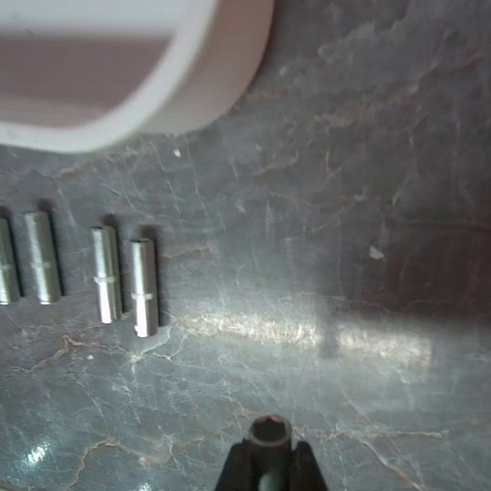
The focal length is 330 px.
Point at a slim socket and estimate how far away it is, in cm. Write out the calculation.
Position in the image: (102, 233)
Edge pixels: (102, 227), (110, 322)
Span in the image = sqrt((110 - 102)**2 + (322 - 227)**2) = 95 px
True span ~ 4.7 cm
Distance from the camera = focal length * true span / span in the image = 330 * 4.7 / 95 = 16.3 cm
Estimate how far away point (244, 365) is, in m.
0.17
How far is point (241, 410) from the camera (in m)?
0.17
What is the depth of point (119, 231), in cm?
16.9
